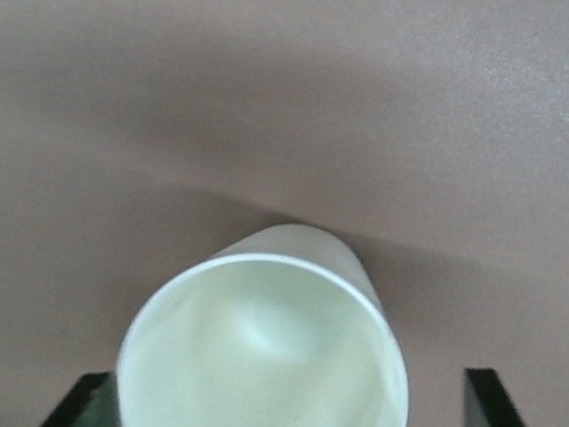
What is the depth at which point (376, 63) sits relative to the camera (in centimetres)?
22.5

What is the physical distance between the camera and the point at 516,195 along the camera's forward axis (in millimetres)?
228

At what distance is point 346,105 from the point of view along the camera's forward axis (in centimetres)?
23.0

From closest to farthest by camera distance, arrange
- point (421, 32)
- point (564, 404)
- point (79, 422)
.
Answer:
point (79, 422) → point (421, 32) → point (564, 404)

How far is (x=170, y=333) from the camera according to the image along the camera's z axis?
0.20 m

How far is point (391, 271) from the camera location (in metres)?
0.24

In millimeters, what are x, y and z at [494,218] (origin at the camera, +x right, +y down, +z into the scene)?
(77, 2, 231)

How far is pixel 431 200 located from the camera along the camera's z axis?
0.763 ft

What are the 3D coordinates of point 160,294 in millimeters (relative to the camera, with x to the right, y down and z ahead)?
(-32, 21, 175)

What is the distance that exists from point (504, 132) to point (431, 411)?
10.9 centimetres

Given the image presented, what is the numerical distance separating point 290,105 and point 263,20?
32mm

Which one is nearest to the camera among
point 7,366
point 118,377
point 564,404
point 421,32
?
point 118,377

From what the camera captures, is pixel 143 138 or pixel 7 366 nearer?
pixel 143 138

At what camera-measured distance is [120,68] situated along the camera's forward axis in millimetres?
238

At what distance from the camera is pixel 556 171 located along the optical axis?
0.23 metres

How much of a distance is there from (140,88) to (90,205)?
48 mm

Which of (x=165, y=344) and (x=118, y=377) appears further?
(x=165, y=344)

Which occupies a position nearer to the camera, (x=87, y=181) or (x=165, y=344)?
(x=165, y=344)

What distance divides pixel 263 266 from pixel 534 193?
10.3cm

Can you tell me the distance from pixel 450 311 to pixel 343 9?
0.12m

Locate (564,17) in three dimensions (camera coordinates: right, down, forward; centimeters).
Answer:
(9.8, -6.9, 21.4)

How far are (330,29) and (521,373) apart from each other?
14.6 cm

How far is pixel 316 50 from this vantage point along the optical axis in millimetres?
227
